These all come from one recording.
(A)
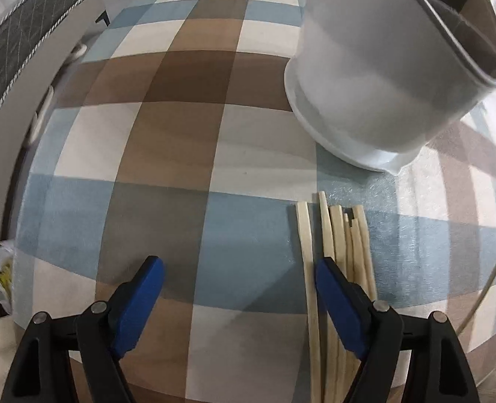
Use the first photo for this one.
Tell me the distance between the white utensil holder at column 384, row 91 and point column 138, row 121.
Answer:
Around 149 millimeters, point to point.
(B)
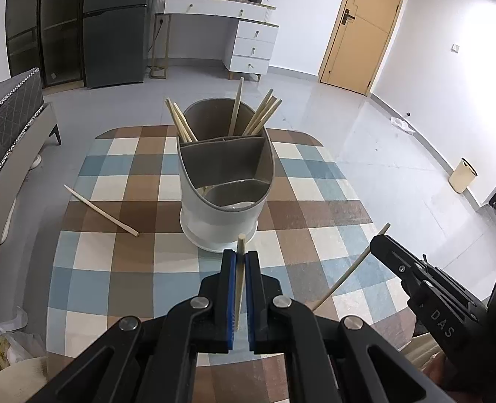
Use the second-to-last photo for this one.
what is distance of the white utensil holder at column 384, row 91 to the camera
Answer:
73 millimeters or so.
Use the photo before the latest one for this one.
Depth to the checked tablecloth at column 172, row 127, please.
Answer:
Roughly 140 millimeters from the viewpoint.
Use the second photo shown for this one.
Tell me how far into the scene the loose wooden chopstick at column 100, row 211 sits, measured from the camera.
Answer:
The depth is 313 millimeters.
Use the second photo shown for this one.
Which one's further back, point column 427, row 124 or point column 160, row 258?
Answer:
Looks like point column 427, row 124.
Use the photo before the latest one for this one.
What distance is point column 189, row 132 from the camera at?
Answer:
Point column 189, row 132 sits about 139 millimeters away.
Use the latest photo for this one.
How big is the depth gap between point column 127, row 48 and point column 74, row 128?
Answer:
Around 236 millimeters deeper.
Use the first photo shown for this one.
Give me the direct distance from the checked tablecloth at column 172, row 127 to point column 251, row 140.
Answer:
It comes to 53 millimeters.
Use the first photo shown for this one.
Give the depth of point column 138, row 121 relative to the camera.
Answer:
Point column 138, row 121 sits about 141 millimeters away.
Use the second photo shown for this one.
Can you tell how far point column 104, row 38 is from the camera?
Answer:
Approximately 1061 millimeters.
